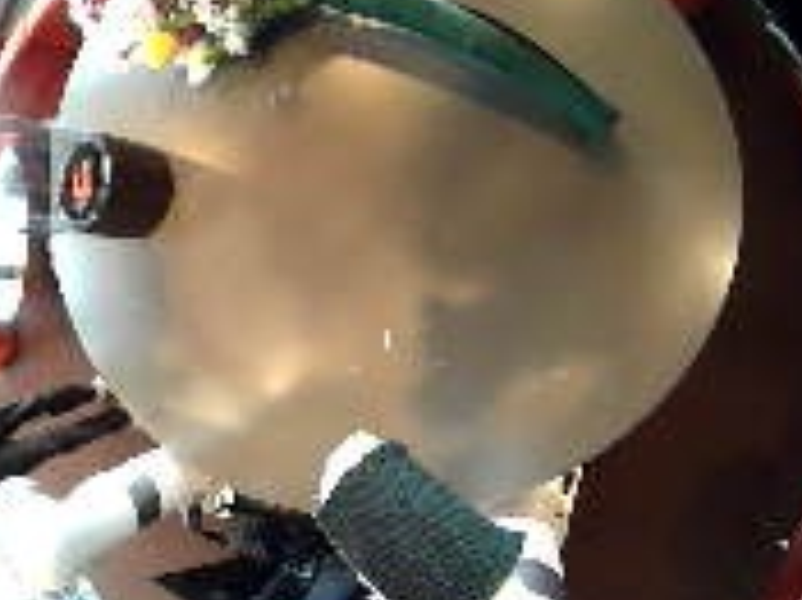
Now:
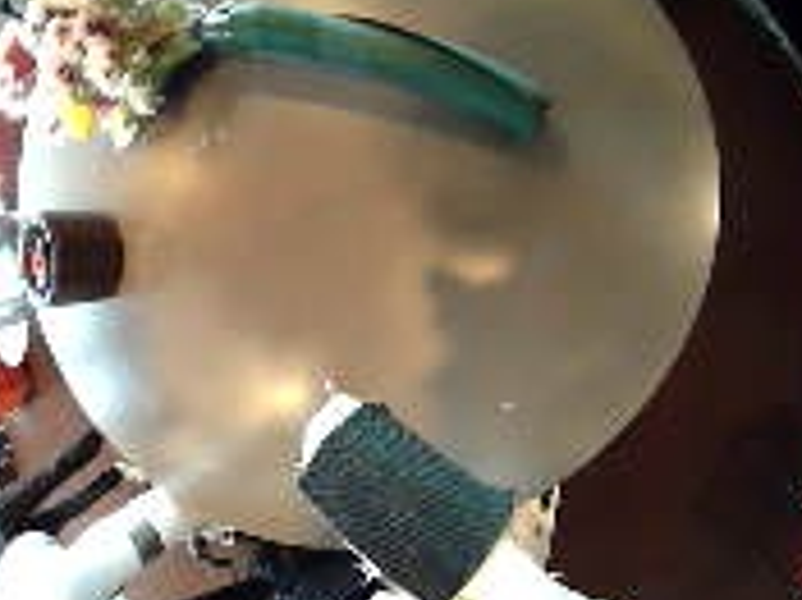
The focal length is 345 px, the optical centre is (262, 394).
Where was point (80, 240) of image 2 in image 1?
[131, 169]
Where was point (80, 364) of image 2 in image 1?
[98, 304]
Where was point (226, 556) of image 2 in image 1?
[219, 530]
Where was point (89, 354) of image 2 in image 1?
[111, 294]
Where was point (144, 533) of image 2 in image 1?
[143, 492]
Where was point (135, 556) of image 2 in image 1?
[131, 518]
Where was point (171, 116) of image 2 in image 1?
[255, 63]
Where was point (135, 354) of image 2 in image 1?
[162, 301]
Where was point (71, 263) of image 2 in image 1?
[117, 191]
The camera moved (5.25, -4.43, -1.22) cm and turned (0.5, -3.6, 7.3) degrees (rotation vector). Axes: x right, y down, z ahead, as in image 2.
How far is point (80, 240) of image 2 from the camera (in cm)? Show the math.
Match in image 1: (131, 169)
Lens distortion: too large to triangulate
Depth by eye ≈ 34.5 cm
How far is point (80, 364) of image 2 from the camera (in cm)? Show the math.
Match in image 1: (98, 304)
Lens distortion: too large to triangulate
Depth by eye ≈ 54.8 cm
